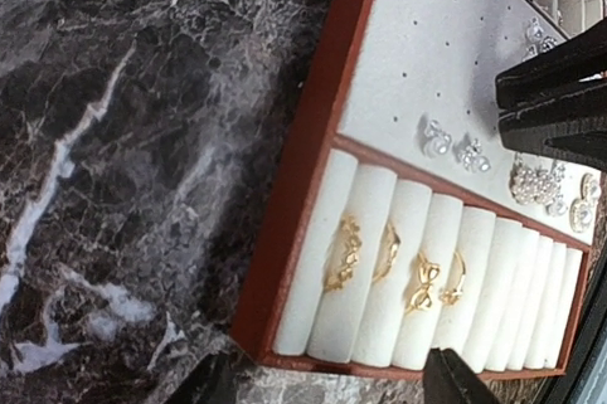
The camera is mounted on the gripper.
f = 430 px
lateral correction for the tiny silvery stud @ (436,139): right
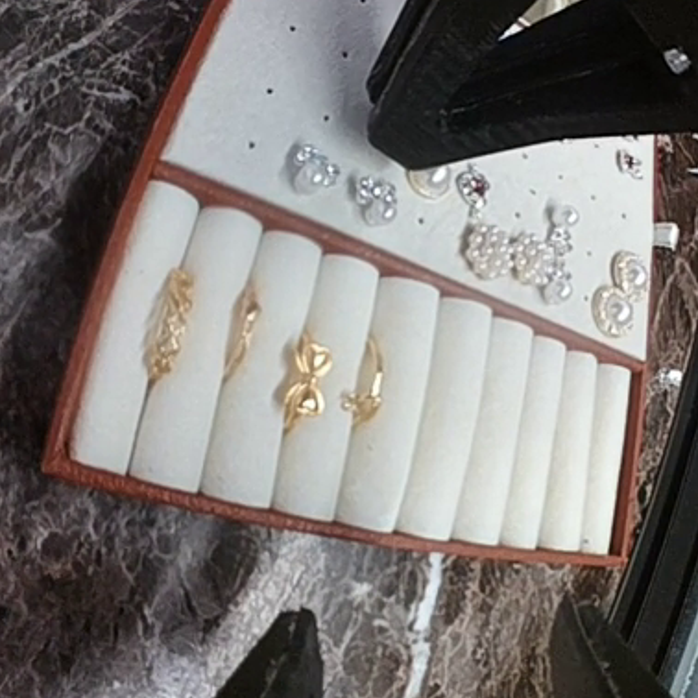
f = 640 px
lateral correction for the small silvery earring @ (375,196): left
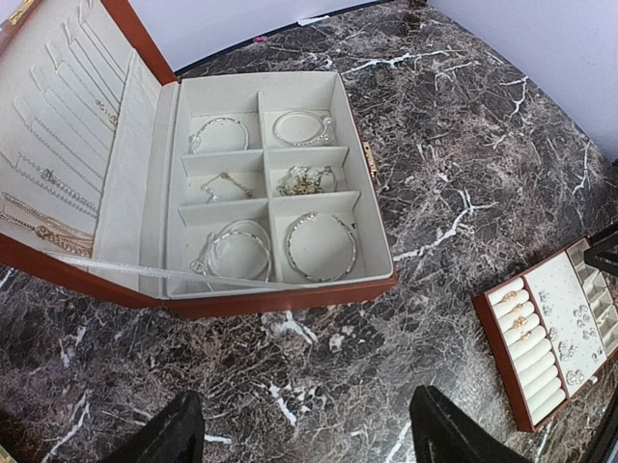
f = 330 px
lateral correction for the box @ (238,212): left
